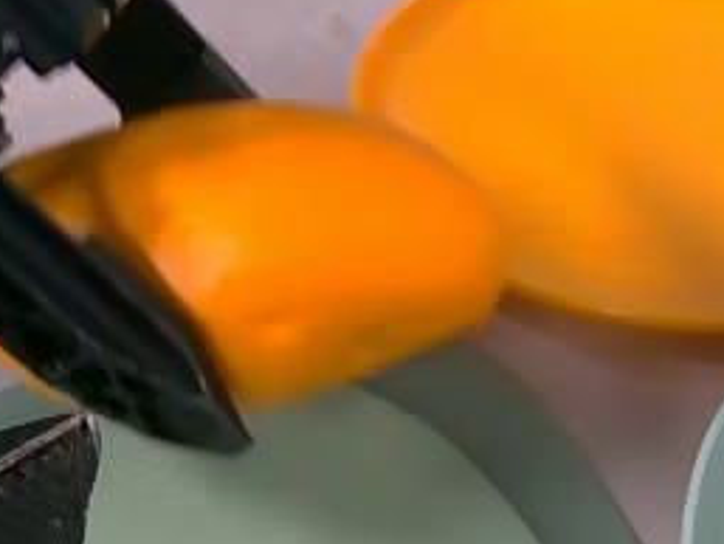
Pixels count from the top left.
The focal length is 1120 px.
point (83,460) z-depth = 100 mm.
point (657,54) z-depth = 380 mm.
point (646,410) z-depth = 270 mm.
point (514,97) z-depth = 365 mm.
point (133,359) z-depth = 178 mm.
